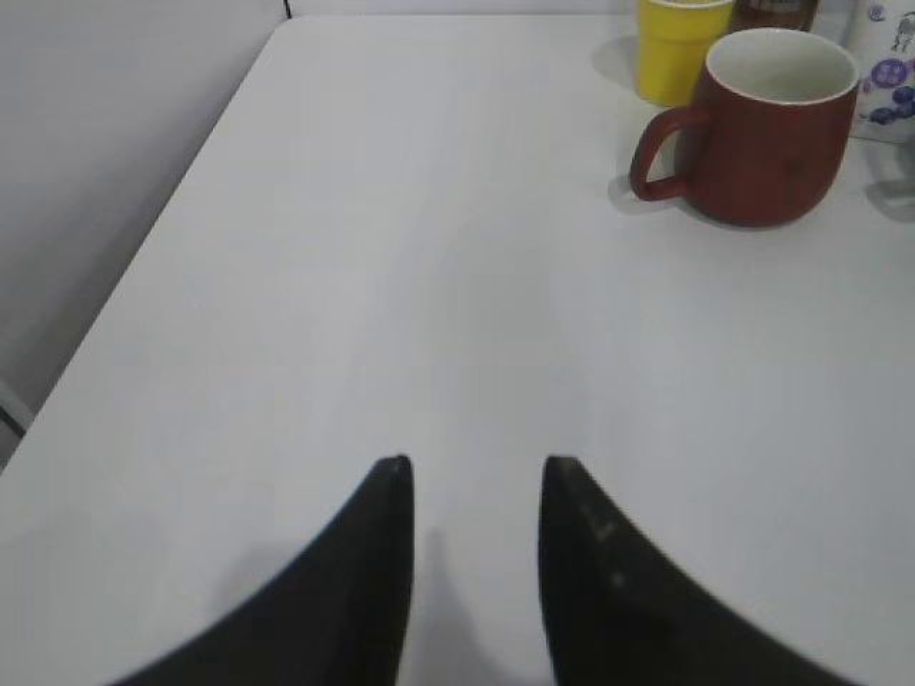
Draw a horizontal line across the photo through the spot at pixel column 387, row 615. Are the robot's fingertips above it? Yes.
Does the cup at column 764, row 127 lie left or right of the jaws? Right.
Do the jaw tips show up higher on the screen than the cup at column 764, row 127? No.
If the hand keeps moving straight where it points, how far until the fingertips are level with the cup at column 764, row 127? 11 inches.
